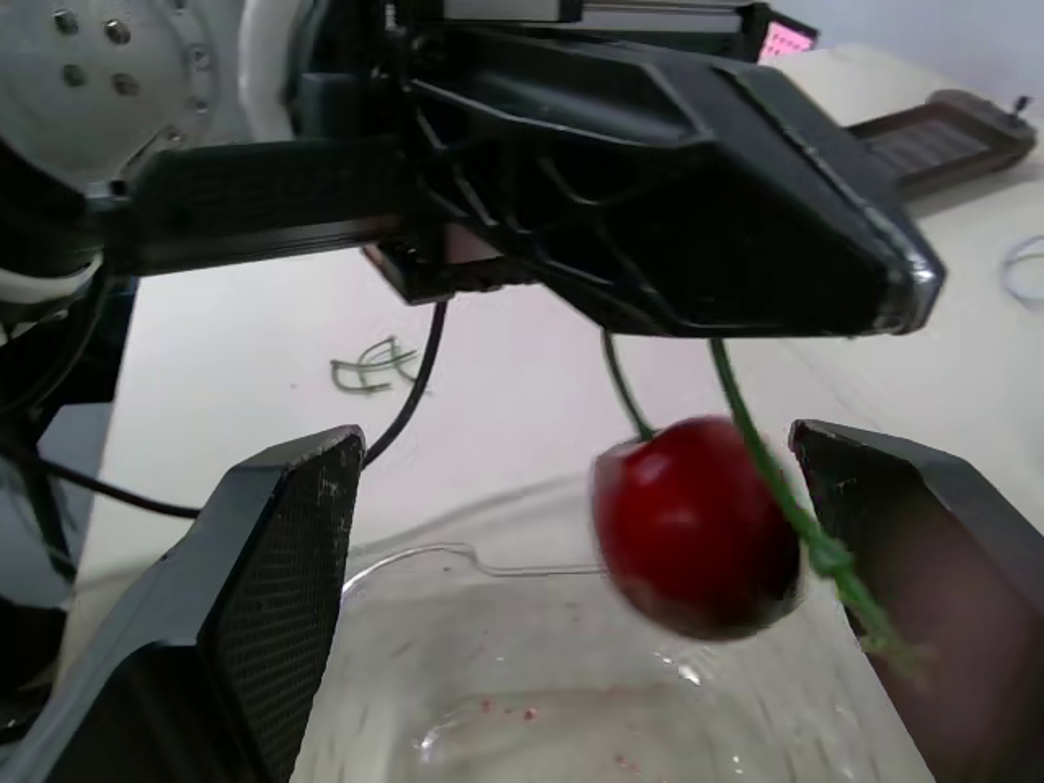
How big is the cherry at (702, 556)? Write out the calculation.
Physical size ≈ 2.5 cm
Endpoints: (640, 444), (743, 629)
Size in the image = sqrt((743 - 640)^2 + (629 - 444)^2) = 212 px
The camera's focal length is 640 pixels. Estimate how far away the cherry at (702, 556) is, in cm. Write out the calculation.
Distance from the camera = focal length * physical size / size in the image = 640 * 2.5 / 212 = 7.5 cm
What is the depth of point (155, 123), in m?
0.160
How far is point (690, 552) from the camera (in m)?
0.073
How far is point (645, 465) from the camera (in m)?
0.078
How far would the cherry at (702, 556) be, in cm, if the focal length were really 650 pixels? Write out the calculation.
Distance from the camera = focal length * physical size / size in the image = 650 * 2.5 / 212 = 7.7 cm
